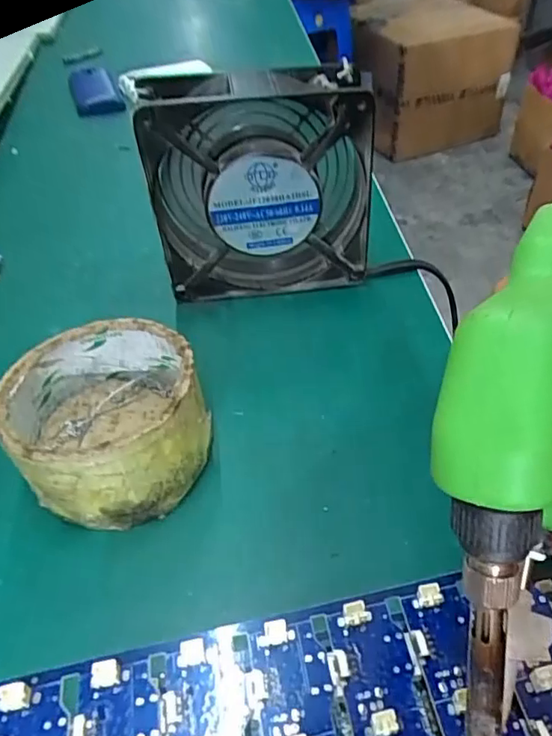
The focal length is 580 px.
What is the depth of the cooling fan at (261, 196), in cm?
33.3
